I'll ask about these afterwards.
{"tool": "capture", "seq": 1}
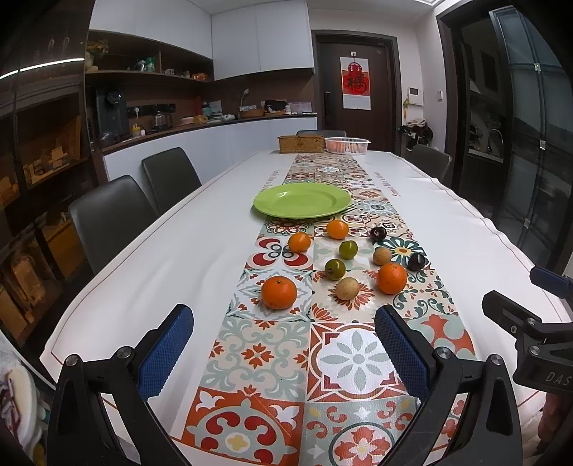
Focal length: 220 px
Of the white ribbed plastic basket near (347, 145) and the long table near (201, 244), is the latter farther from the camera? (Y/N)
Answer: N
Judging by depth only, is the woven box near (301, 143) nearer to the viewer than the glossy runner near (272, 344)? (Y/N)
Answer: N
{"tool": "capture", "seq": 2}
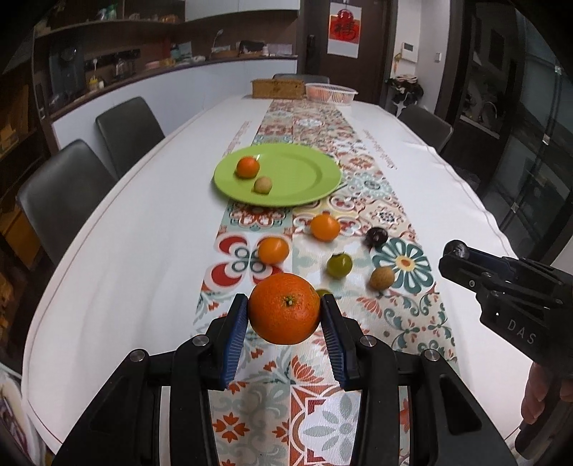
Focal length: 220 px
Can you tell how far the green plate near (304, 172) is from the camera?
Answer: 386 millimetres
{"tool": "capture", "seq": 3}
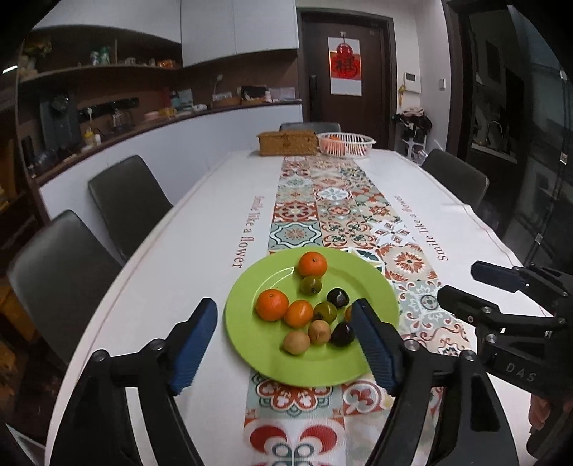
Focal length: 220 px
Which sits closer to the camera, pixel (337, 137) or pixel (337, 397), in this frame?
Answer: pixel (337, 397)
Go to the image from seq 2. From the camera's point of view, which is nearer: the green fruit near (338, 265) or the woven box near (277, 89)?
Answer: the green fruit
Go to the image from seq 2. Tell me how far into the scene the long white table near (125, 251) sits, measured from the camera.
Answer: 259 millimetres
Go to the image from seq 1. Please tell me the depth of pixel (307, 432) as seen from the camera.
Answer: 127 millimetres
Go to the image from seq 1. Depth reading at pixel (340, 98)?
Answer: 2078 millimetres
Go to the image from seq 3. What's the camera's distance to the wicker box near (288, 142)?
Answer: 880 millimetres
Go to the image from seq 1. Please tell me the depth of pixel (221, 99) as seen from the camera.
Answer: 2062 millimetres
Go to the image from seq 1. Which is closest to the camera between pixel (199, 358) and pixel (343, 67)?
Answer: pixel (199, 358)
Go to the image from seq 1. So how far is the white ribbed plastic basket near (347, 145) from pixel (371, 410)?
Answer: 1201 millimetres
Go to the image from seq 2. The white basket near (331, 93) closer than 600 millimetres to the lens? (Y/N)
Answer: N
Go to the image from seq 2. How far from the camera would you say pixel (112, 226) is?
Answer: 295 millimetres
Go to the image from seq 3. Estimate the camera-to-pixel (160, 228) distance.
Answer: 480 millimetres
